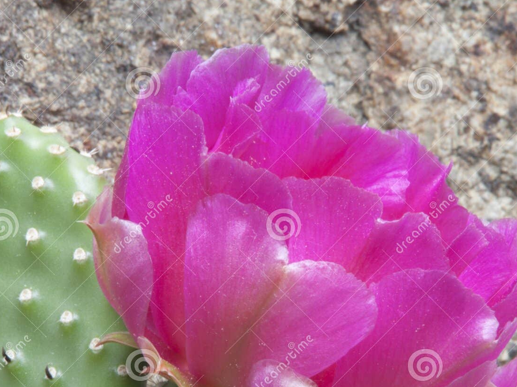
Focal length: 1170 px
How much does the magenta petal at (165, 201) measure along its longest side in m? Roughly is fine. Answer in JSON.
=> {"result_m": 0.04}
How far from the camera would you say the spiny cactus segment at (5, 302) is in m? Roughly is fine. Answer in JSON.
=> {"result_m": 0.24}
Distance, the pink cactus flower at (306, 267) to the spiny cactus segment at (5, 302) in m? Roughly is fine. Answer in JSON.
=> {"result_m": 0.07}
